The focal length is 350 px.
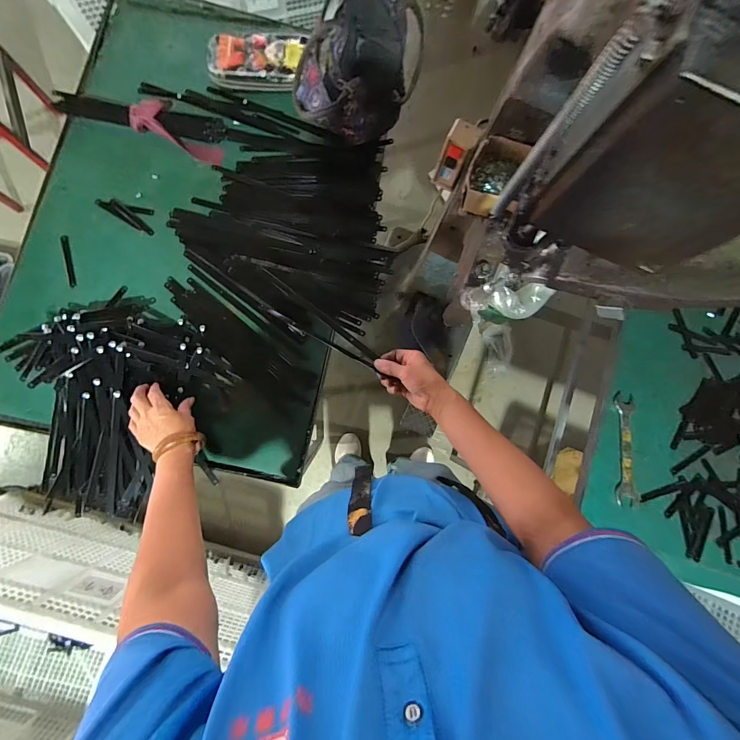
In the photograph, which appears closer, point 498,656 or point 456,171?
point 498,656

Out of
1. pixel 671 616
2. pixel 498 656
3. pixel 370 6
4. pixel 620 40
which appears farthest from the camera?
pixel 370 6

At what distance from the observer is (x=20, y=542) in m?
1.047

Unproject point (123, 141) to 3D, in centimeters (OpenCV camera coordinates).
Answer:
(-50.0, -46.3, 71.2)

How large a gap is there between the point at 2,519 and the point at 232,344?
1165 millimetres

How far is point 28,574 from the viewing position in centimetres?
90.0

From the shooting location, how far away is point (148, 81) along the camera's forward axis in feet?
2.417

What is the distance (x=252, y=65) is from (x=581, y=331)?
138.1 centimetres

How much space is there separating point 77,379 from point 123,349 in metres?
0.093

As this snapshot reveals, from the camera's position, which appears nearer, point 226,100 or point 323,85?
point 323,85

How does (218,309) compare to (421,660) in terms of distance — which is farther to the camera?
(218,309)

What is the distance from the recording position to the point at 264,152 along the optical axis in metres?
0.749

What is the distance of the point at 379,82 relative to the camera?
0.702 metres

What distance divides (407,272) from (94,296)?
3.488 ft

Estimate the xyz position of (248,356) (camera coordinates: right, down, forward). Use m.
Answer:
(-0.242, -0.026, 0.701)

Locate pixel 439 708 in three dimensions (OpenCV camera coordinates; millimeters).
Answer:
(41, 198, 206)

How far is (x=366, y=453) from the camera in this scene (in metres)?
1.449

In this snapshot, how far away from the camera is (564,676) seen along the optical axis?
212 mm

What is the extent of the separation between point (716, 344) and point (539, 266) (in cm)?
61.1

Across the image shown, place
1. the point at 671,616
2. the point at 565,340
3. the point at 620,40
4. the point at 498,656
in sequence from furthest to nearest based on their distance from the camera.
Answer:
the point at 565,340 → the point at 671,616 → the point at 498,656 → the point at 620,40

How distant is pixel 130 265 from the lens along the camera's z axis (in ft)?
2.315

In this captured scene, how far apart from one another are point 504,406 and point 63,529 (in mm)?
1687

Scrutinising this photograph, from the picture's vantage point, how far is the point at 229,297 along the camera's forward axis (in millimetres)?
710
